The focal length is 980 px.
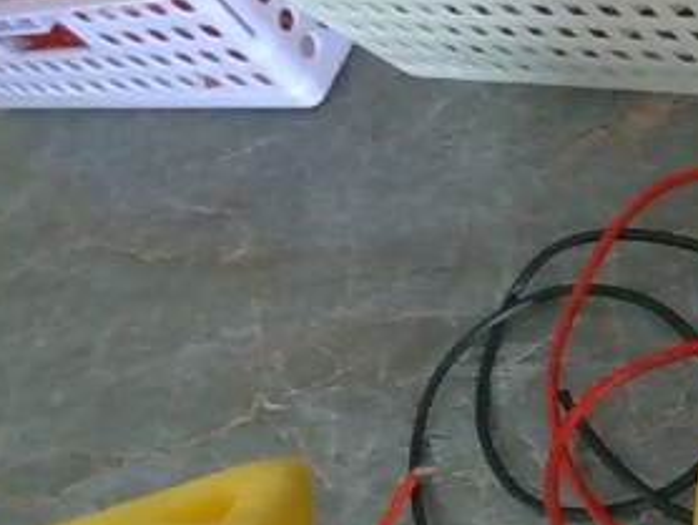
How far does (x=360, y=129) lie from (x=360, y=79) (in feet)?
0.089

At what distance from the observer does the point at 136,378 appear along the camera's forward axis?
36.7cm

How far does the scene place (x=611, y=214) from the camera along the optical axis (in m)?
0.285

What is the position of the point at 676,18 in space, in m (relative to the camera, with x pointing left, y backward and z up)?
(-0.081, -0.230, 0.060)

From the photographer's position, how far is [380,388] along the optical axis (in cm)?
30.2

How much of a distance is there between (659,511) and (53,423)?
22.8 cm

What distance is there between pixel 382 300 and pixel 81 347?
0.439 feet

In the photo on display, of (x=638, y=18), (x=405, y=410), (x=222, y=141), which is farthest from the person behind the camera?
(x=222, y=141)

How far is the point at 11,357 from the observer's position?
416mm

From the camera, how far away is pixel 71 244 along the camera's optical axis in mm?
436

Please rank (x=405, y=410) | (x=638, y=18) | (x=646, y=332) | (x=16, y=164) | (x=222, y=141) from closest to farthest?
(x=638, y=18)
(x=646, y=332)
(x=405, y=410)
(x=222, y=141)
(x=16, y=164)

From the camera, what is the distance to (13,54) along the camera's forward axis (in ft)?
1.477

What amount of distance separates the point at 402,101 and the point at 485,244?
0.272ft

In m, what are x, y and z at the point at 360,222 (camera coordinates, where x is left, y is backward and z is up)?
(-0.005, -0.345, 0.014)

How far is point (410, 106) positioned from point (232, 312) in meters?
0.097

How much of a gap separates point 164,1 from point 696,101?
18.7 cm

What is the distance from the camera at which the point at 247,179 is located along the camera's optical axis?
1.286 feet

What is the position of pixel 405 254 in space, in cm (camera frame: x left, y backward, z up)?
(-1.9, -32.4, 0.3)

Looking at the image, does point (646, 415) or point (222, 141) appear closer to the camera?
point (646, 415)

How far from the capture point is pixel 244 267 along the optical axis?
365mm

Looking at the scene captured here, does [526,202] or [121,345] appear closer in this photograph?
[526,202]

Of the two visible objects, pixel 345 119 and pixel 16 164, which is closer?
pixel 345 119

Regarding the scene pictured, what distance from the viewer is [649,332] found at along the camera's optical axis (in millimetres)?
259
